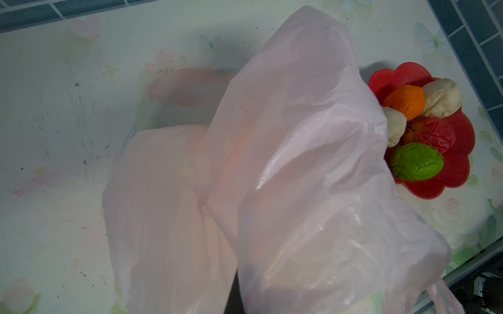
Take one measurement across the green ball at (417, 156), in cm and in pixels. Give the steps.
Real span ≈ 6.7 cm
Edge pixels: (417, 142), (417, 180)
Span in pixels = 180 - 142 = 38 px
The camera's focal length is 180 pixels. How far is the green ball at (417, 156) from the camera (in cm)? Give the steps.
Distance from the camera = focal length * real span / span in pixels = 180 * 6.7 / 38 = 31.7 cm
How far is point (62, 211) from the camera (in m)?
0.29
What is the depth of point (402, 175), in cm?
34.1
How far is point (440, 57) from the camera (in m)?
0.45
